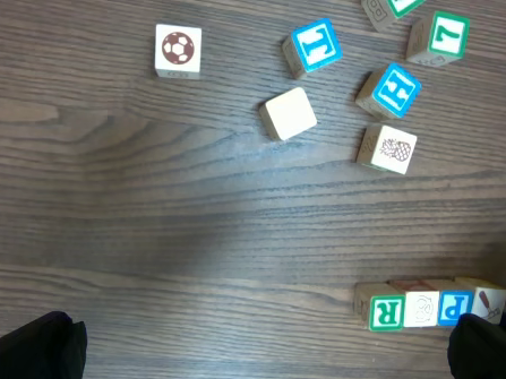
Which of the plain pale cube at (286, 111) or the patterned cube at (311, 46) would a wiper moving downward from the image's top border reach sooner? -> The patterned cube
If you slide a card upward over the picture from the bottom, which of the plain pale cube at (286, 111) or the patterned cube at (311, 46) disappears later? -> The patterned cube
